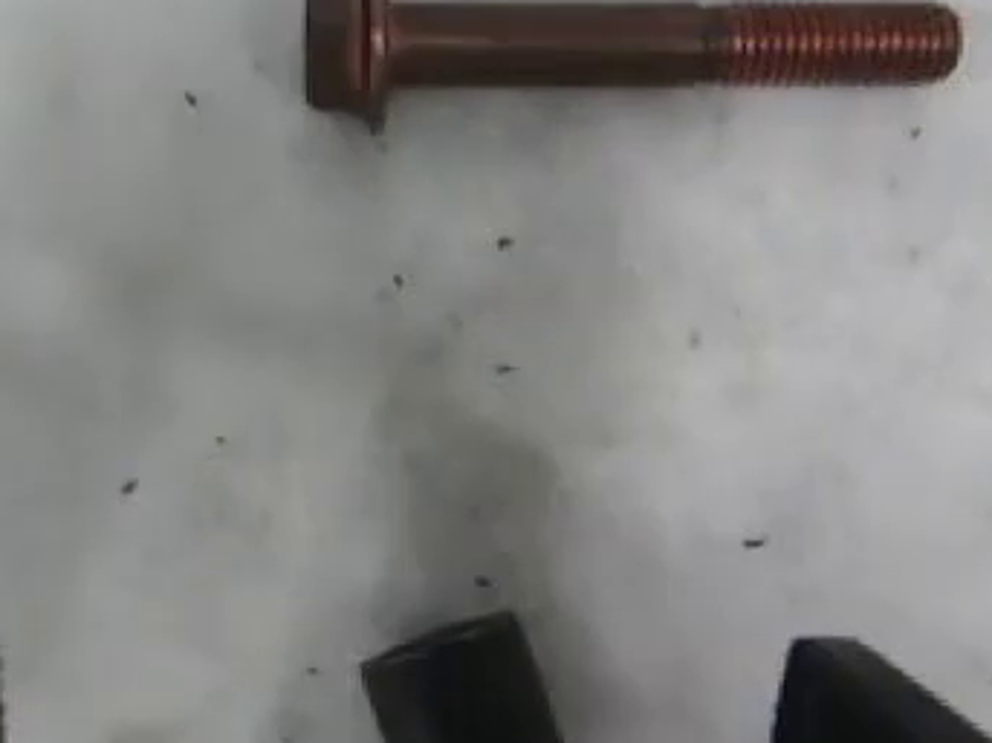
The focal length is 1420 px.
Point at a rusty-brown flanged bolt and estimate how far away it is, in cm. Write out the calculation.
Pixel: (374, 44)
Endpoints: (308, 43), (961, 43)
Apparent size = 961 - 308 = 653 px
Real size: about 7.5 cm
Depth = focal length * real size / apparent size = 1420 * 7.5 / 653 = 16.3 cm
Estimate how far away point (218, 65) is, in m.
0.176
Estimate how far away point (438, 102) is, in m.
0.173
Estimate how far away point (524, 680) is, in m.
0.149
